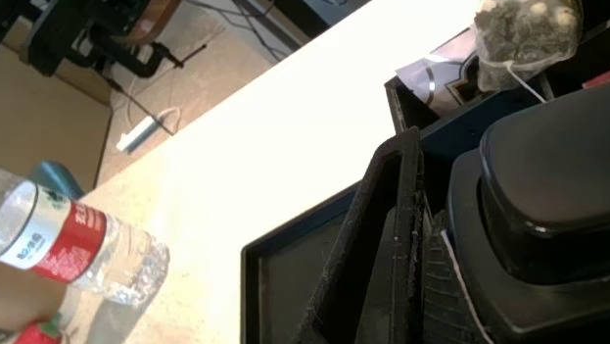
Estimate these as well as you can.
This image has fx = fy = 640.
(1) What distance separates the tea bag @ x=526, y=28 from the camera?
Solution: 269 mm.
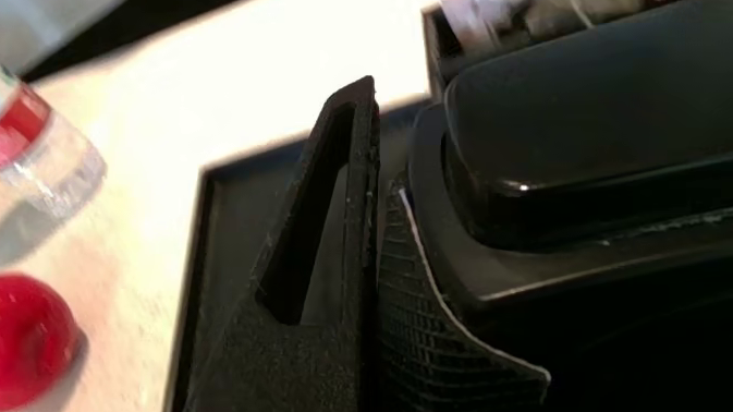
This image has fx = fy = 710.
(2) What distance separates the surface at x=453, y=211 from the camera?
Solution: 76 mm.
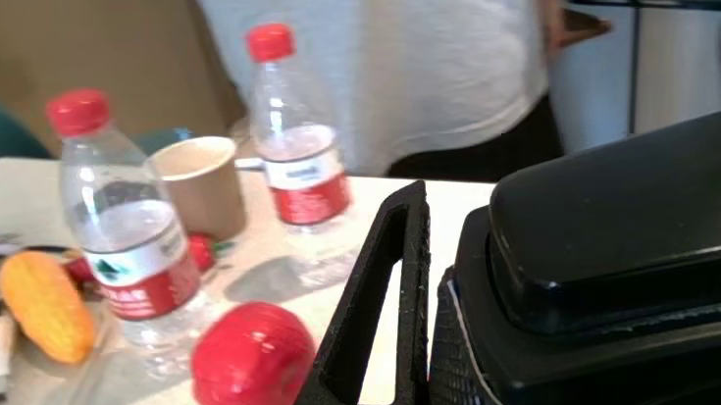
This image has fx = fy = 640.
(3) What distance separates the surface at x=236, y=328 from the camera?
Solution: 405 mm.
